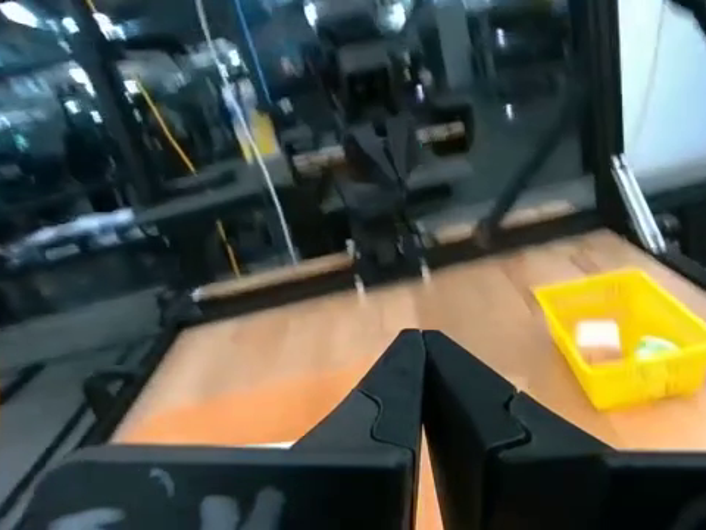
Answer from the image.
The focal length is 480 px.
<question>What is the depth value of the spot at (x=402, y=223)?</question>
<answer>The spot at (x=402, y=223) is at a depth of 77 cm.</answer>
<question>the depth at the spot at (x=258, y=302)?</question>
<answer>The camera's distance to the spot at (x=258, y=302) comes out to 80 cm.</answer>
<question>Please tell me the depth of the spot at (x=275, y=339) as seen from the camera.</question>
<answer>The camera's distance to the spot at (x=275, y=339) comes out to 69 cm.</answer>
<question>I'd like the distance from the camera to the spot at (x=137, y=323).</question>
<answer>In camera coordinates, the spot at (x=137, y=323) has a depth of 325 cm.</answer>
<question>Would you say the spot at (x=22, y=119) lies more than 650 cm from where the camera is? Return a boolean.</question>
<answer>false</answer>
<question>camera-to-spot at (x=15, y=168) minus camera-to-spot at (x=608, y=259)?</question>
<answer>From the camera, the spot at (x=15, y=168) is more distant than the spot at (x=608, y=259) by 258 cm.</answer>
<question>Length of the straight line joining the spot at (x=137, y=323) and the spot at (x=258, y=302)?</question>
<answer>The distance of the spot at (x=137, y=323) from the spot at (x=258, y=302) is about 278 cm.</answer>
